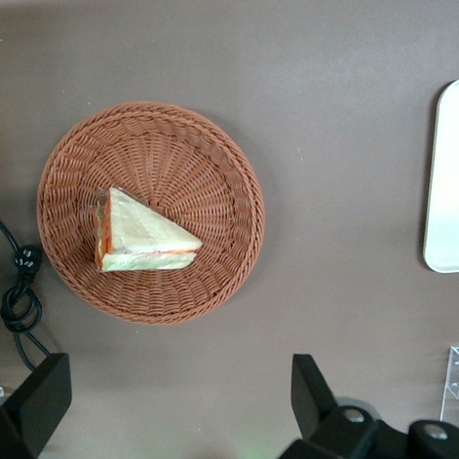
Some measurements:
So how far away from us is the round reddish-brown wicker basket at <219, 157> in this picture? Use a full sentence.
The distance between the lens and the round reddish-brown wicker basket is 48.8cm.
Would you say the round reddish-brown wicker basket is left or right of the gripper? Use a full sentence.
To center on the round reddish-brown wicker basket, the arm must translate right.
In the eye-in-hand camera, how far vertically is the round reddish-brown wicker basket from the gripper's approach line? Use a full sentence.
Viewed through the wrist-mounted camera, the round reddish-brown wicker basket is displaced vertically from the gripper's boresight by 10.2cm up.
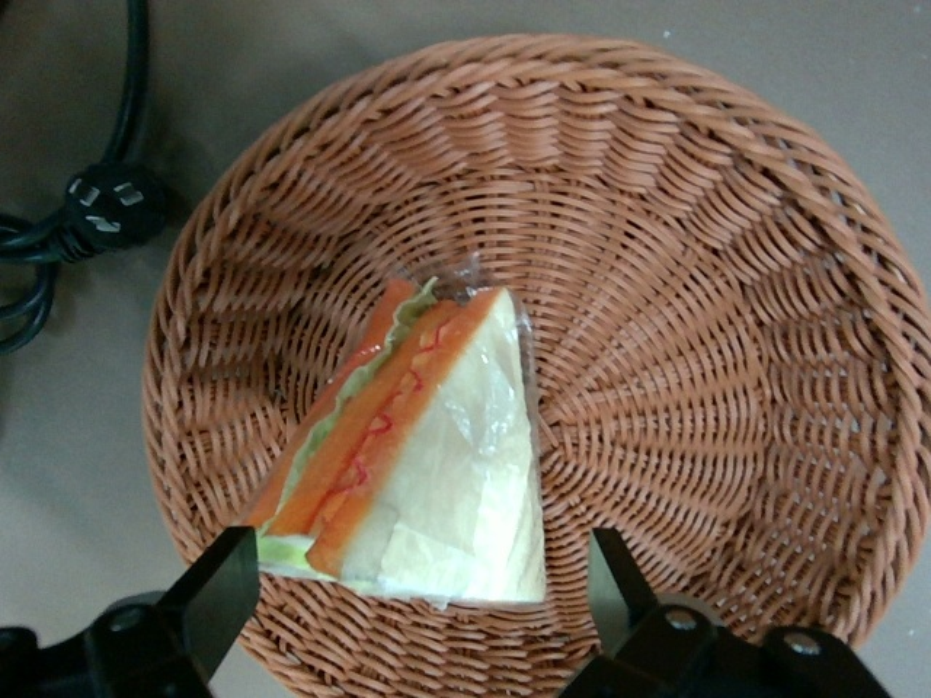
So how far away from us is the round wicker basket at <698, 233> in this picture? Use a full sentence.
The distance between the lens and the round wicker basket at <698, 233> is 22.0cm.
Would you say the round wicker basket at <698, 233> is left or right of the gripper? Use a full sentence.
To center on the round wicker basket at <698, 233>, the arm must translate right.
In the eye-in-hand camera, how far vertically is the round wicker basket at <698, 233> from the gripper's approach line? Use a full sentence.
Viewed through the wrist-mounted camera, the round wicker basket at <698, 233> is displaced vertically from the gripper's boresight by 9.0cm up.
